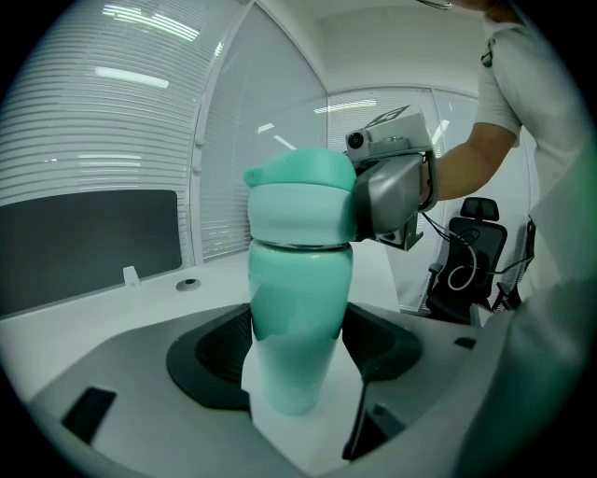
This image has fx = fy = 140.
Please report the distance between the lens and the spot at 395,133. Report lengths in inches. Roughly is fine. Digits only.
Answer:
4
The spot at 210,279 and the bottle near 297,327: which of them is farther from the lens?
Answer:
spot at 210,279
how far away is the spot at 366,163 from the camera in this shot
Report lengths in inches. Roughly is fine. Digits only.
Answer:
5
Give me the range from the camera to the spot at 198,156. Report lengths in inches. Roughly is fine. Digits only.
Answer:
15
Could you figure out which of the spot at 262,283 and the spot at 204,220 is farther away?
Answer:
spot at 204,220
